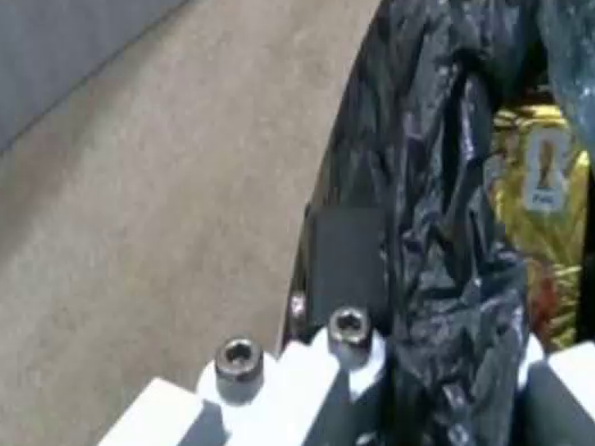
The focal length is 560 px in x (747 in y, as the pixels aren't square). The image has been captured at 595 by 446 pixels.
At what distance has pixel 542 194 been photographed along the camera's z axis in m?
0.23

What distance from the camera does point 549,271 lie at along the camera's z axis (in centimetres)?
23.4

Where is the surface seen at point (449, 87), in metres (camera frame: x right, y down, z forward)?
(0.031, -0.020, 0.109)

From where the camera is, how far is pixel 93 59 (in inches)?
27.33

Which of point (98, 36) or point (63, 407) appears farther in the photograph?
point (98, 36)

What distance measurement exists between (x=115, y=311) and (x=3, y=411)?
11.0cm

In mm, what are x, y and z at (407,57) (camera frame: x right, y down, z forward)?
(23, -26, 112)

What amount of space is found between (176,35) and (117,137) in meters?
0.15

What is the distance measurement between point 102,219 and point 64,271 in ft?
0.19

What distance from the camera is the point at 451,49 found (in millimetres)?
110

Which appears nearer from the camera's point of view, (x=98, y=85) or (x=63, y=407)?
(x=63, y=407)

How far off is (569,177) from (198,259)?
1.358 feet

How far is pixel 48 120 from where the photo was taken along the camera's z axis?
66.9 centimetres

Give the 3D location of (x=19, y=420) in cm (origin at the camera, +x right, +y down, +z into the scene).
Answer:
(-23.9, 12.8, 50.2)

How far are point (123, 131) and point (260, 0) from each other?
24.9 cm

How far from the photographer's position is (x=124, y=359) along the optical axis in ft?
1.73

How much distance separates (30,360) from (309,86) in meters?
0.39

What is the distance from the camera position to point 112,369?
1.716 feet

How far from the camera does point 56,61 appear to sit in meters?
0.65

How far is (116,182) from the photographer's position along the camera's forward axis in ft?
2.06
